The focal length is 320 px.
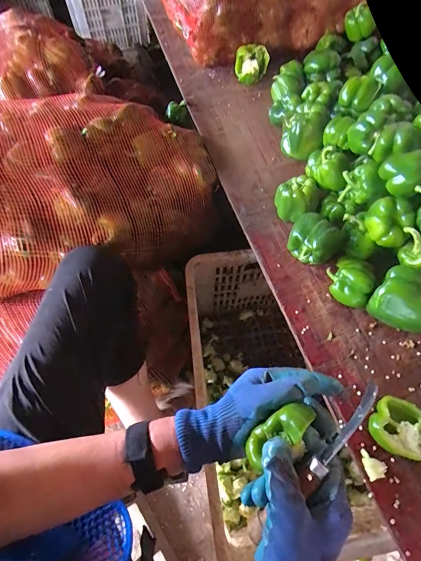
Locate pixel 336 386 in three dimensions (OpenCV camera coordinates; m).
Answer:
(0.138, 0.116, 0.353)

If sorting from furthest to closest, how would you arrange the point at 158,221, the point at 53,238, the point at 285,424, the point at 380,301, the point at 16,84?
the point at 16,84, the point at 158,221, the point at 53,238, the point at 380,301, the point at 285,424

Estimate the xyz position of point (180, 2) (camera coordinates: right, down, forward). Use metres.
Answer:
(-0.080, -0.737, 0.857)

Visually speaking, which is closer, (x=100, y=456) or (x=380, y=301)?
(x=100, y=456)

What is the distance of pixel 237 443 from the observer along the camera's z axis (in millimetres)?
324

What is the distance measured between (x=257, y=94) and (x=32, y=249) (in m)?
0.665

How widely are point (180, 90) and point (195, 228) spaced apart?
16.36 inches

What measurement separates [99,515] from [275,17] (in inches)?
43.03

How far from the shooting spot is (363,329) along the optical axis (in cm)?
52.0

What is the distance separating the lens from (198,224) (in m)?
0.709

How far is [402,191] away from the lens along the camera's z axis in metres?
0.488

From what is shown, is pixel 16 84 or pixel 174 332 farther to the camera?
pixel 16 84

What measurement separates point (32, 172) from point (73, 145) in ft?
0.331

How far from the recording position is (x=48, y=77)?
2.628 ft

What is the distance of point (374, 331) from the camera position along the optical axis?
0.516 meters

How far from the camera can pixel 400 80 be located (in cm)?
66.3

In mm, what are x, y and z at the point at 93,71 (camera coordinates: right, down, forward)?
(-307, -551, 849)

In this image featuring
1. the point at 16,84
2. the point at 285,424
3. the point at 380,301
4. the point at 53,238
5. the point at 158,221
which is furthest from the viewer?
the point at 16,84

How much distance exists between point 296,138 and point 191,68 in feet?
1.409

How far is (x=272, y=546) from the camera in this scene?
254mm

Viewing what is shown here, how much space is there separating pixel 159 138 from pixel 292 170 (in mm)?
296

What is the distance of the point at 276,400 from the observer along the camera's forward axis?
0.319 meters
